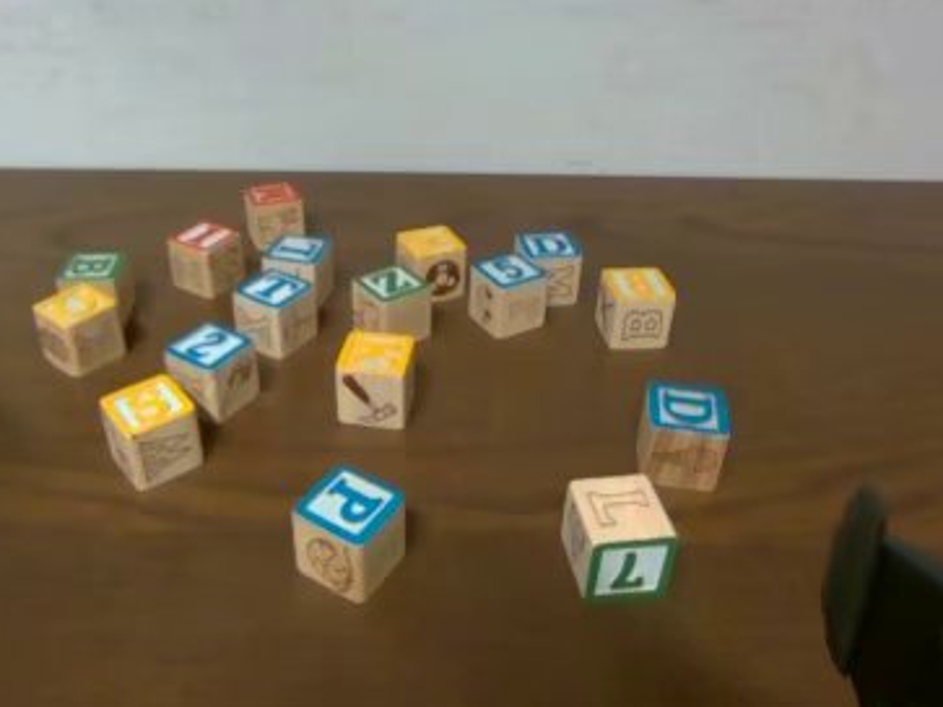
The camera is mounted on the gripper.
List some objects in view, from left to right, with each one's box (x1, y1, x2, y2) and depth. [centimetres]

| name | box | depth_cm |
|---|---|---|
| wooden alphabet block | [34, 283, 125, 377] | 39.3 |
| wooden alphabet block | [101, 374, 203, 491] | 32.7 |
| wooden alphabet block | [164, 322, 260, 421] | 36.2 |
| wooden alphabet block | [166, 221, 244, 299] | 45.2 |
| wooden alphabet block | [234, 270, 317, 359] | 40.1 |
| wooden alphabet block | [244, 182, 307, 250] | 50.3 |
| wooden alphabet block | [262, 237, 335, 307] | 43.9 |
| wooden alphabet block | [291, 465, 405, 603] | 28.1 |
| wooden alphabet block | [335, 330, 416, 429] | 35.7 |
| wooden alphabet block | [395, 226, 468, 302] | 44.6 |
| wooden alphabet block | [470, 255, 548, 338] | 42.0 |
| wooden alphabet block | [517, 231, 582, 307] | 44.4 |
| wooden alphabet block | [561, 473, 678, 603] | 27.9 |
| wooden alphabet block | [595, 268, 675, 348] | 41.0 |
| wooden alphabet block | [636, 382, 733, 491] | 32.5 |

